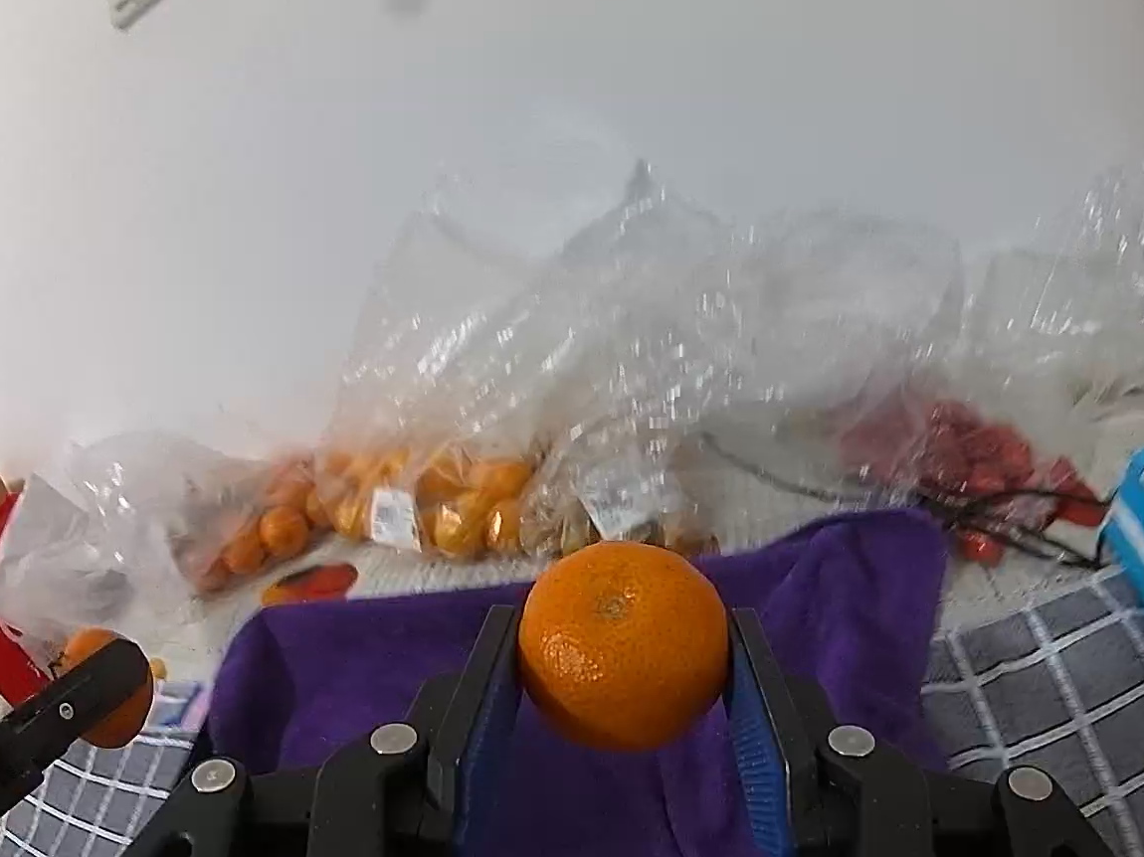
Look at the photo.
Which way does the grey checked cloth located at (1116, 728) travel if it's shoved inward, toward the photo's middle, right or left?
left
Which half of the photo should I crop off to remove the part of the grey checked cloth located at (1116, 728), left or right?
right
